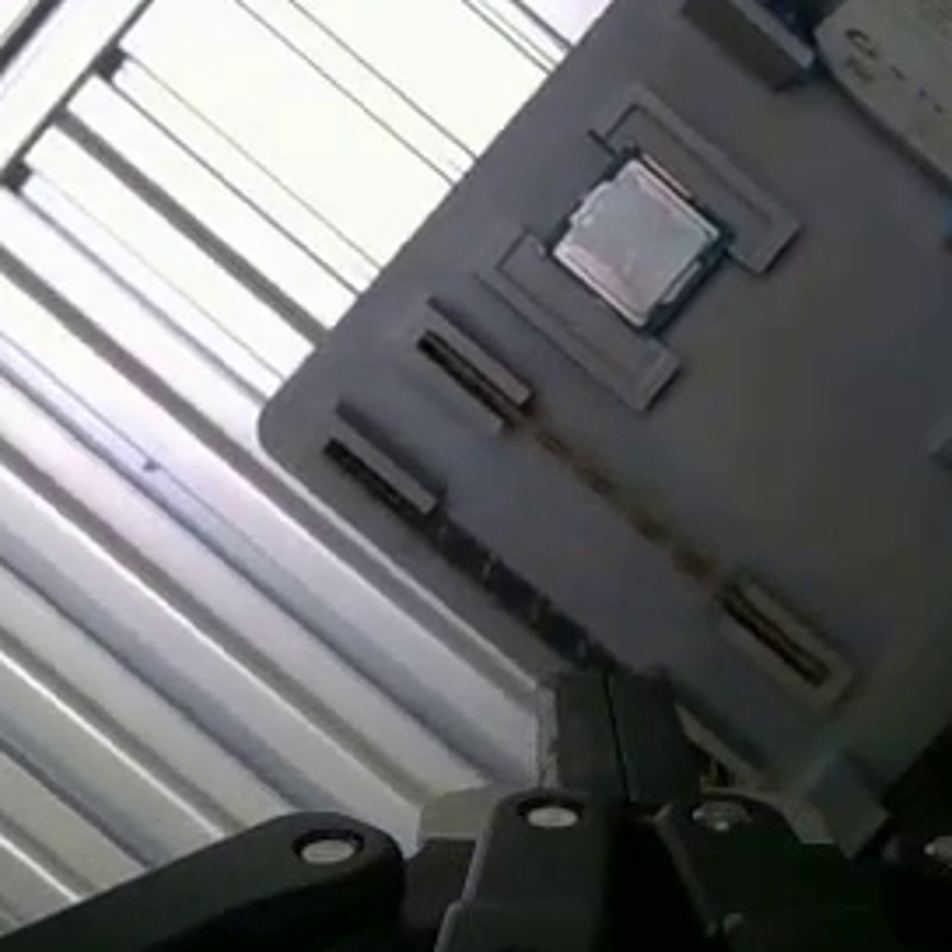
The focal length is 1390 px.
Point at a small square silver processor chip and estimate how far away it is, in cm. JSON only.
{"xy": [638, 246], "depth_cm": 35.5}
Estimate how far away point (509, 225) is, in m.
0.357
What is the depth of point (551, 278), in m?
0.357
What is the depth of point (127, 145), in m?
0.370
